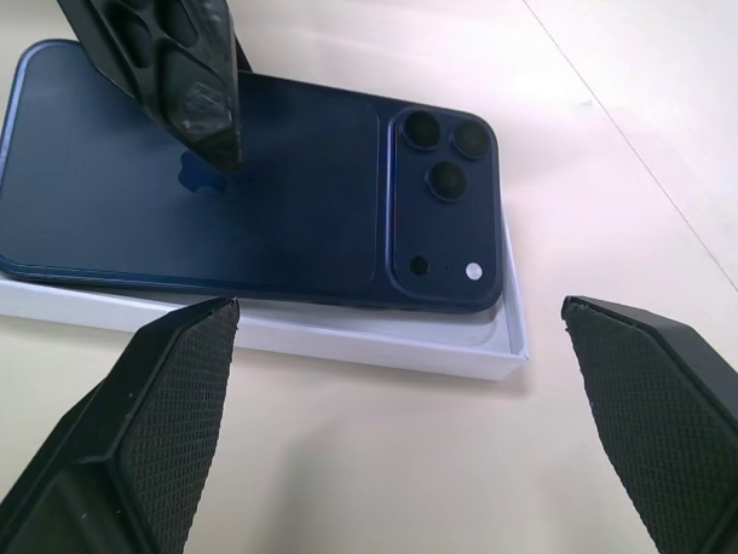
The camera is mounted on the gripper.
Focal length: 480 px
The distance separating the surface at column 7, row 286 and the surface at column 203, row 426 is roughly 8.3 cm.
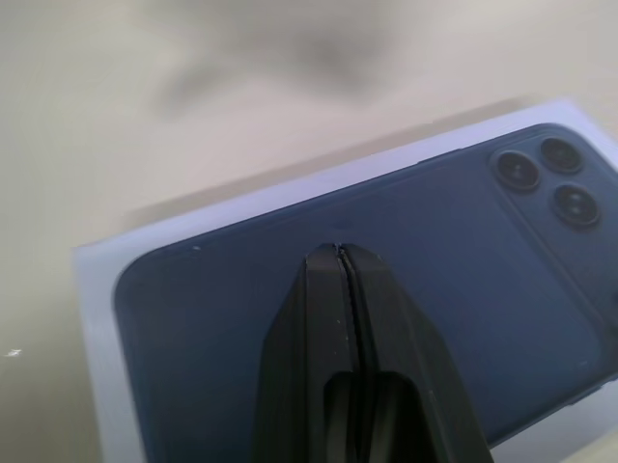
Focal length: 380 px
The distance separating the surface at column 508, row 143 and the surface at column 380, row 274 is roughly 8.3 cm.
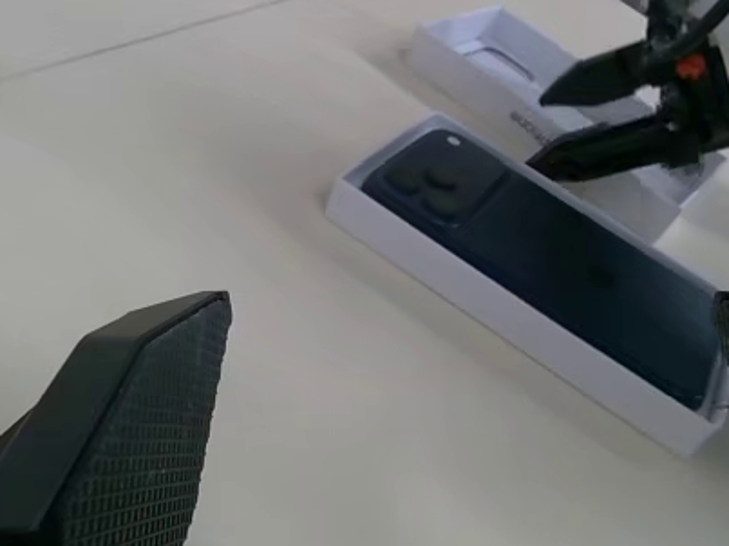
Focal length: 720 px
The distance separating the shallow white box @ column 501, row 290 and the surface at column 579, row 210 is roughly 7.4 cm.
